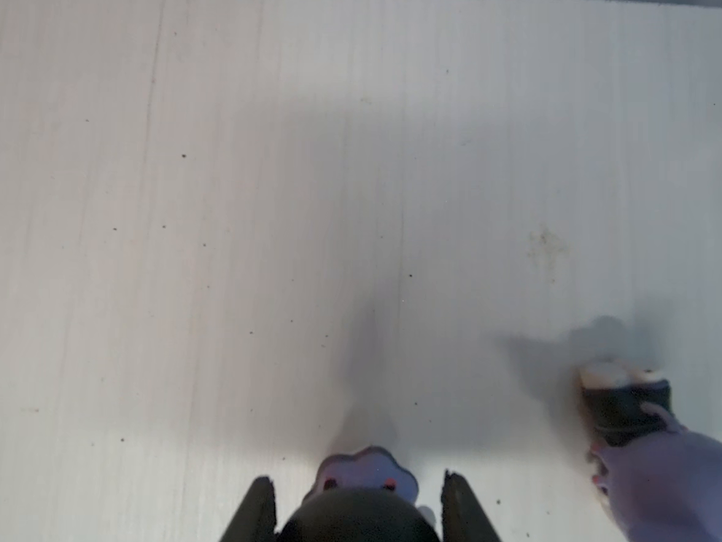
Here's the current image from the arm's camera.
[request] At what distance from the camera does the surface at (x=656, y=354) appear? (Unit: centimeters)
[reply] 13.7 cm
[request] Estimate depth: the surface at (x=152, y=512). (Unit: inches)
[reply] 5.0 in
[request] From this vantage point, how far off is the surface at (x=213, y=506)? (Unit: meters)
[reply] 0.127 m
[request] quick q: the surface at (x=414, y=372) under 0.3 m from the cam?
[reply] yes
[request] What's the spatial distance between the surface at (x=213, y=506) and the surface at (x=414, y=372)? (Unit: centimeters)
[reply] 7.2 cm
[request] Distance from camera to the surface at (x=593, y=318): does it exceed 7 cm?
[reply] yes
